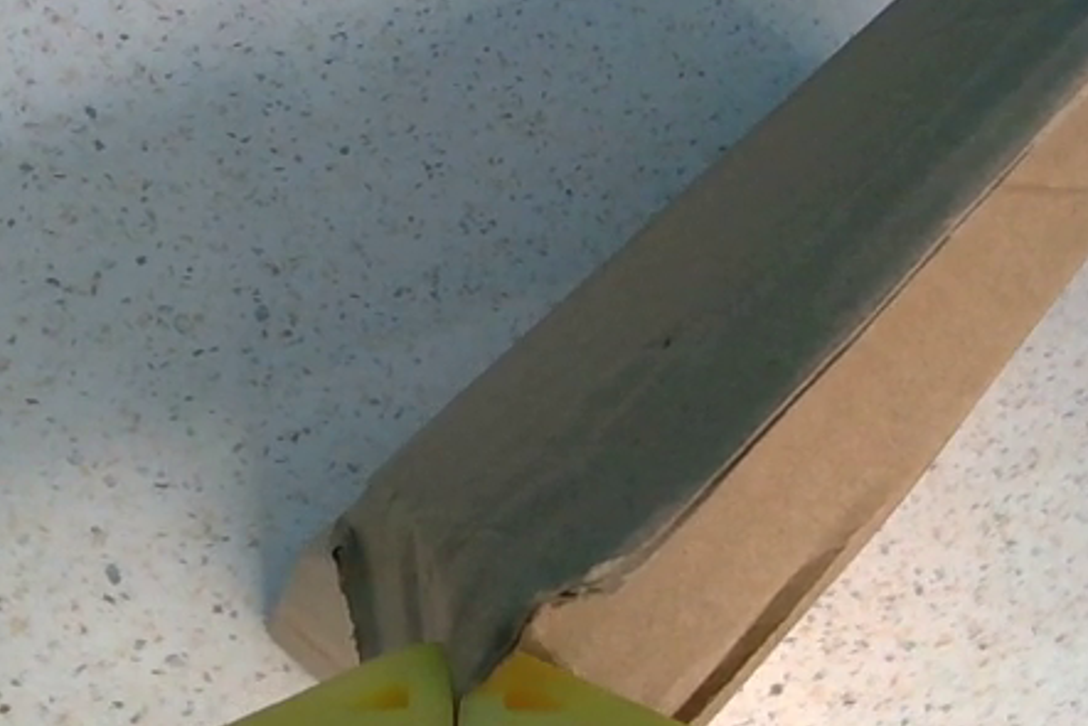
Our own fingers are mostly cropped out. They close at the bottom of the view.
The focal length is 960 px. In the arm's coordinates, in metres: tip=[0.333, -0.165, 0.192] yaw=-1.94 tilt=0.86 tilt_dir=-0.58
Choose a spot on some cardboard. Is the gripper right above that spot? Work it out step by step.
Cardboard: pixel (631, 505)
Where the gripper would land: (296, 701)
Offset right in the picture ≈ 0.020 m
Offset up in the picture ≈ 0.020 m
Picture right, in the arm's axes = (cos(yaw), sin(yaw)) = (cos(-1.94), sin(-1.94)) = (-0.361, -0.933)
Picture up, in the arm's axes = (-sin(yaw), cos(yaw)) = (0.933, -0.361)
Move = offset right × picture right + offset up × picture up = 0.020 × (-0.361, -0.933) + 0.020 × (0.933, -0.361) = (0.011, -0.026) m
New position = tip + move = (0.333, -0.165) + (0.011, -0.026) = (0.344, -0.191) m
Distance to move = √(0.011² + (-0.026)²) = 0.028 m
Lined up (within 0.02 m)? 0.028 ≥ 0.02, so no
